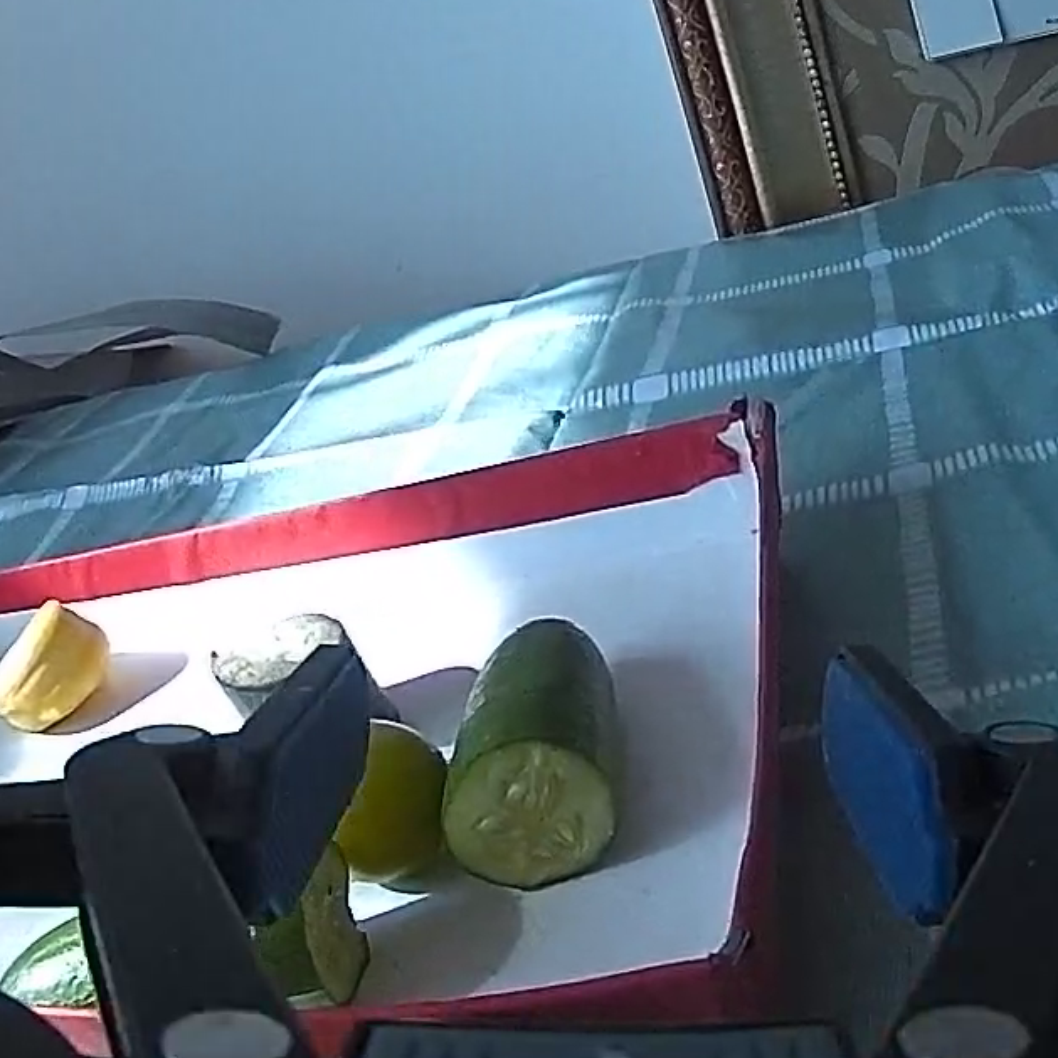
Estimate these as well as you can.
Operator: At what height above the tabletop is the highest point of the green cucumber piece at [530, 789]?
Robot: Its top is 3.4 cm up.
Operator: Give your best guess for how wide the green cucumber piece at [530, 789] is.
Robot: Roughly 3.2 cm.
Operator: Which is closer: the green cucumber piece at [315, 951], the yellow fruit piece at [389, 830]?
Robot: The nearer one is the green cucumber piece.
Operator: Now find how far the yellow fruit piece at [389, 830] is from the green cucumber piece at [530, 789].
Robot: Somewhere around 3.2 cm.
